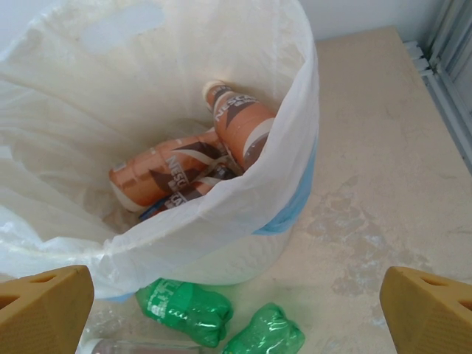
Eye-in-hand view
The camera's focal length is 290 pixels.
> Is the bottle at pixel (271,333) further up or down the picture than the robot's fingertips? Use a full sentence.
The bottle at pixel (271,333) is further down in the picture.
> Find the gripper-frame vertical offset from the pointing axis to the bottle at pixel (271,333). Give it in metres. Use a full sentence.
The TCP, moving up or down in the end effector's frame to center on the bottle at pixel (271,333), needs to go 0.232 metres down.
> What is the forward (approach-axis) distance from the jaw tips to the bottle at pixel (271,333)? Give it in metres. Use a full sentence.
Along the gripper's pointing direction, the bottle at pixel (271,333) lies ahead of the fingertips by 0.141 metres.
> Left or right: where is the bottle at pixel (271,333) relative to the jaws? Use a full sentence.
To line up with the bottle at pixel (271,333), the gripper must shift right.
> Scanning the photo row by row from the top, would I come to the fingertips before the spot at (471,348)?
Yes.
